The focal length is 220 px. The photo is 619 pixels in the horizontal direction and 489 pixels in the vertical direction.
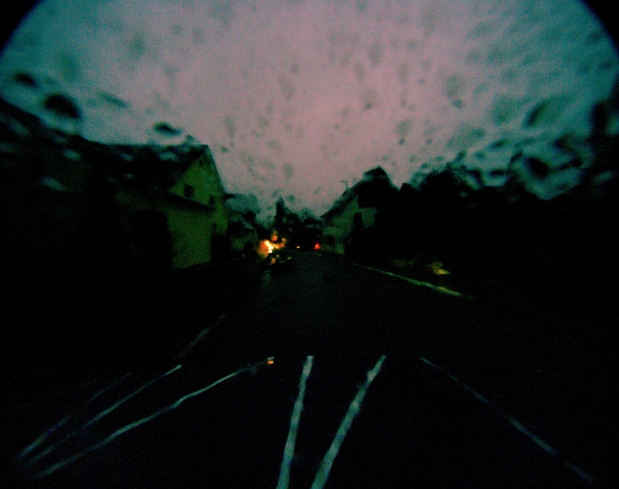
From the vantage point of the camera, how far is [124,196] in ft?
21.6

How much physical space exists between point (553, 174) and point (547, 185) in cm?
27

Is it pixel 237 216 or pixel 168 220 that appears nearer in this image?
pixel 168 220

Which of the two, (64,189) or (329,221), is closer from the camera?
(64,189)

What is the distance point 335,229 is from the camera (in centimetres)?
3029

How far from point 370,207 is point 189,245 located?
2020cm

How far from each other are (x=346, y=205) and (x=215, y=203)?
12.9m

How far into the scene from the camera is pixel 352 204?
25340 millimetres

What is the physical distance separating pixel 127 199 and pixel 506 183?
2190 cm

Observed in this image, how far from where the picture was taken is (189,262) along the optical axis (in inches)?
428

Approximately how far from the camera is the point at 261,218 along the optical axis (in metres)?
42.8

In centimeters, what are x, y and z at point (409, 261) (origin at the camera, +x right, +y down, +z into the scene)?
(552, 80, 1217)

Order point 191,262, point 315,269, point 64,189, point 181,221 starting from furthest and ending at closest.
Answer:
point 315,269 > point 191,262 > point 181,221 > point 64,189

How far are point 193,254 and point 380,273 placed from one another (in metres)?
10.0

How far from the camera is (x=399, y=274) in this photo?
11.4m

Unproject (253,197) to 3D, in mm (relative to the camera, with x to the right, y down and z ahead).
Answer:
(-9685, -8329, 36721)

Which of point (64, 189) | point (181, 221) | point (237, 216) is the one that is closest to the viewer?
point (64, 189)

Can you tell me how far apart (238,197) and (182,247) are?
2689cm

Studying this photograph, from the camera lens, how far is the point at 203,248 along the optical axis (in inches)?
490

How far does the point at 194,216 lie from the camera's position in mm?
11274

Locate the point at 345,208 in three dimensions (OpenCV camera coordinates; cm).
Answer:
(406, -454, 2534)

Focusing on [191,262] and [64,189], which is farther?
[191,262]

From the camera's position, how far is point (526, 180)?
15.0 metres
